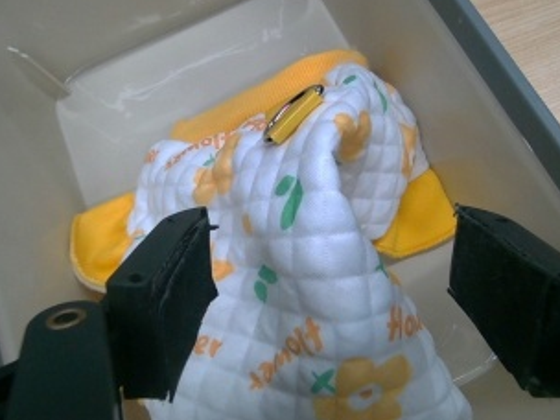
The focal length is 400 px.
> The metal clip near (293,115) is how far from the camera (cm)? A rough figure will do. Spell it out.
twelve centimetres
> For the log: distance between the metal clip near (293,115) and the quilted flower cloth near (306,268) (cm)? A rough figure will do. Spell it out.
five centimetres
> The spot at (373,376) — depth (cm)? A rough figure will do. Spell it out.
eleven centimetres
